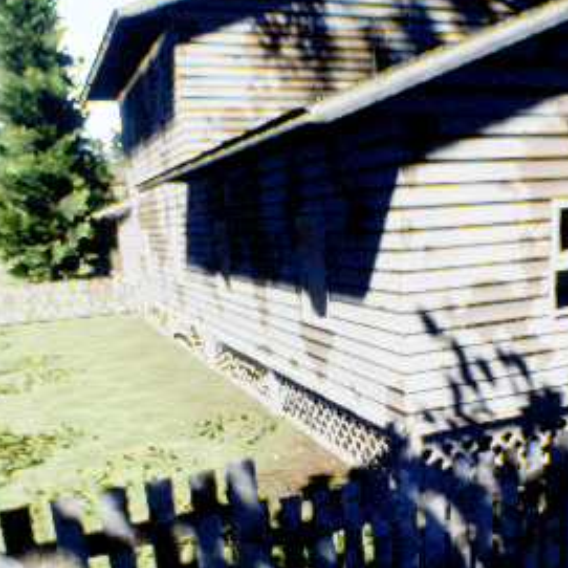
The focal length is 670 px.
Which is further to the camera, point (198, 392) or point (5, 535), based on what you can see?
point (198, 392)

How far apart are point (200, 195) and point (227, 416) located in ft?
18.2

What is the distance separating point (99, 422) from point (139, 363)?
18.9 ft

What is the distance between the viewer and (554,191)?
8186 mm

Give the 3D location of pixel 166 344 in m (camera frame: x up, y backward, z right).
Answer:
(-2.03, -21.58, -3.71)

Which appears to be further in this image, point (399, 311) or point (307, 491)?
point (307, 491)

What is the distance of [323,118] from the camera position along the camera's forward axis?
657 cm

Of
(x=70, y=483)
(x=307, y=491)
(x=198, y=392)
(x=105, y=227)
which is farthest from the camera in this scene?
(x=105, y=227)

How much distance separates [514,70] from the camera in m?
7.87

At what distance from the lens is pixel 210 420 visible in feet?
41.3

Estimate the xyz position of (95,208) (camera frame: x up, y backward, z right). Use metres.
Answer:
(4.32, -43.79, -11.59)

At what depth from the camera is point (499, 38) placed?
717cm

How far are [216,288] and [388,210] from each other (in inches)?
327

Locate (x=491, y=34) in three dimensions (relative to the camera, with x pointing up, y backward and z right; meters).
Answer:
(2.39, -7.03, 2.06)

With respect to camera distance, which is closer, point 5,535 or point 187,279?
point 5,535

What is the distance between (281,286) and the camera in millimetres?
11353

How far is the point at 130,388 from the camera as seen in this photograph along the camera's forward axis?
15723 millimetres

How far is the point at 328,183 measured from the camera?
30.3ft

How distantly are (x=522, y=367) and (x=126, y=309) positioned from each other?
86.8ft

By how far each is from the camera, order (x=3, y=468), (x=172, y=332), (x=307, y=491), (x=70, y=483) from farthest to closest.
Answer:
(x=172, y=332), (x=3, y=468), (x=70, y=483), (x=307, y=491)

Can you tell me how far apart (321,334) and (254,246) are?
317 cm

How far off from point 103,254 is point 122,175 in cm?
3015

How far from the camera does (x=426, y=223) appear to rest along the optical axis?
761 centimetres
